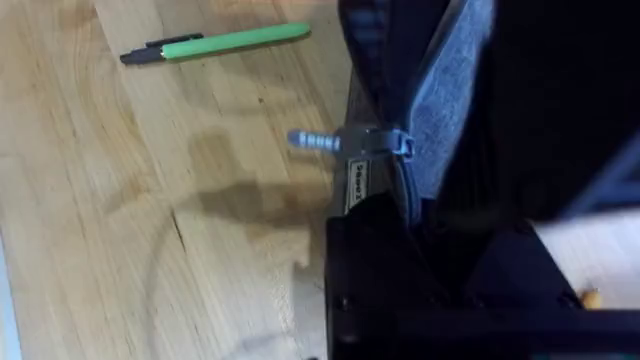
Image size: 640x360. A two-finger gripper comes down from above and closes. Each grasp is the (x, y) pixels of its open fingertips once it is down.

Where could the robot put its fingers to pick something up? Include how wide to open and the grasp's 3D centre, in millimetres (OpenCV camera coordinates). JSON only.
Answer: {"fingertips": [[238, 15], [241, 71]], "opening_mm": 46, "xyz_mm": [-60, -110, 285]}

